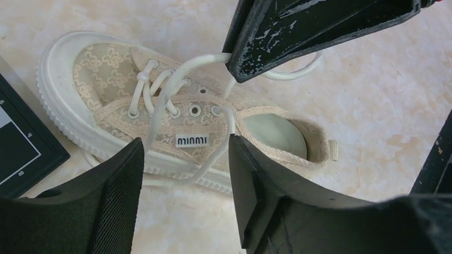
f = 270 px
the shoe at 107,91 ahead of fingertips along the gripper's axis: 7.0 cm.
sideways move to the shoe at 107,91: Left 6.6 cm.
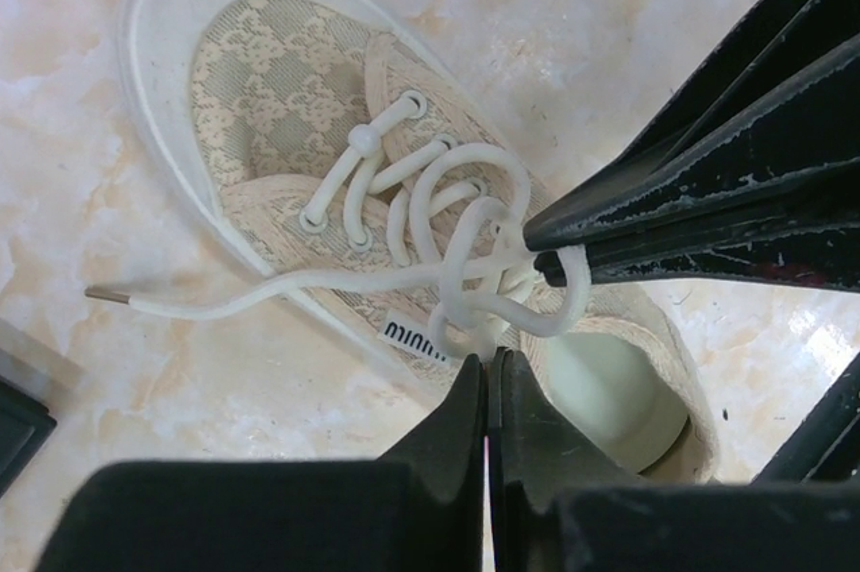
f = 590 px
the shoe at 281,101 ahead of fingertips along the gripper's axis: 8.2 cm.
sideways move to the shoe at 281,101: Left 6.8 cm.
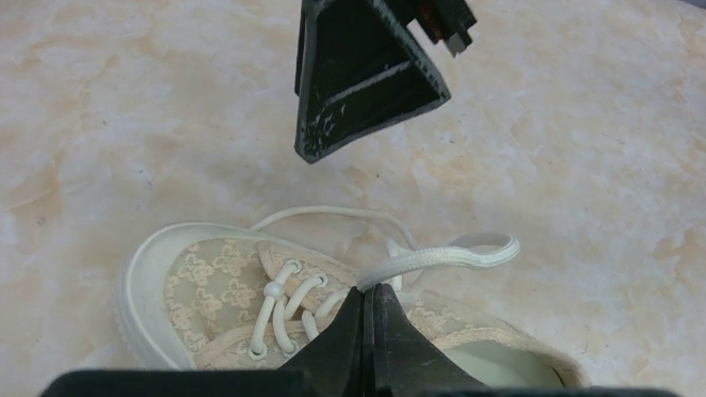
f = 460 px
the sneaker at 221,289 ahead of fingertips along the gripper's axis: 5.1 cm.
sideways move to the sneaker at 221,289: Left 7.8 cm.
